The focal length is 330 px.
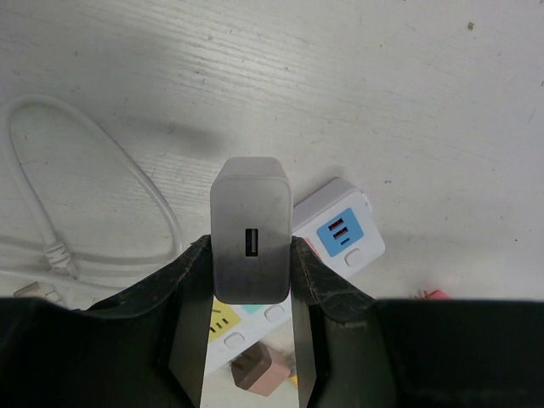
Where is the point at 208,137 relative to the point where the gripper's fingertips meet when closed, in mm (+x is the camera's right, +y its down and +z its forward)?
(-36, -67, 93)

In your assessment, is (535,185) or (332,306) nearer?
(332,306)

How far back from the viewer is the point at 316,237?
270mm

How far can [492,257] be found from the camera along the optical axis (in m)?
0.402

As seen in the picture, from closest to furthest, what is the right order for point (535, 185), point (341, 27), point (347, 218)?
point (341, 27) → point (347, 218) → point (535, 185)

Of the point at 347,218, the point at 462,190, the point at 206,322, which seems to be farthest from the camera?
the point at 462,190

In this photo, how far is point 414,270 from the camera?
14.46 inches

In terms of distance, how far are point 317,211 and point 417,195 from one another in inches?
4.91

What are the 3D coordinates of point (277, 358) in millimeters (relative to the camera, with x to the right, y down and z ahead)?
(12, 151, 332)

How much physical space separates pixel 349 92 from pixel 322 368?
0.784 ft

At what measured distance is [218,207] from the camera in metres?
0.127

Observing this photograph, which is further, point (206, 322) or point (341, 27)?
point (341, 27)

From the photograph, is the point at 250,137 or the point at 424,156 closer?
the point at 250,137

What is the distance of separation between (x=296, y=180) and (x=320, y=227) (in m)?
0.044

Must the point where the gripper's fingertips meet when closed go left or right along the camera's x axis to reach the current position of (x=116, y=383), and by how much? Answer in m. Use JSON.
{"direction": "left", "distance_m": 0.020}

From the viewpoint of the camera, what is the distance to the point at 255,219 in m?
0.129

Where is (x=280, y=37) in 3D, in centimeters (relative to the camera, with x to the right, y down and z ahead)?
(1.1, -11.7, 23.0)

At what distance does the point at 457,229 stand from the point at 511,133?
0.362 feet

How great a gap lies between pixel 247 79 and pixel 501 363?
0.761 ft

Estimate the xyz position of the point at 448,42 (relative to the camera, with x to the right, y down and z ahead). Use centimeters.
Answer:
(15.0, -13.5, 27.0)

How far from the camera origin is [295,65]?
0.789 feet

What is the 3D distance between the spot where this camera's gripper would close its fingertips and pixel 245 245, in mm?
18

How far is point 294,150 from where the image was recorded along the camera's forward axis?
26.7 centimetres

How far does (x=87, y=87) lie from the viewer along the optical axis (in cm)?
20.7

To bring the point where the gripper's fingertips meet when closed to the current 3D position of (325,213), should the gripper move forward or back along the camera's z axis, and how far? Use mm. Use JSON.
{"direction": "forward", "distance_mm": 114}

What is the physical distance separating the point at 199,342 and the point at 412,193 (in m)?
0.276

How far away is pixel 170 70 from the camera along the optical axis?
21.7cm
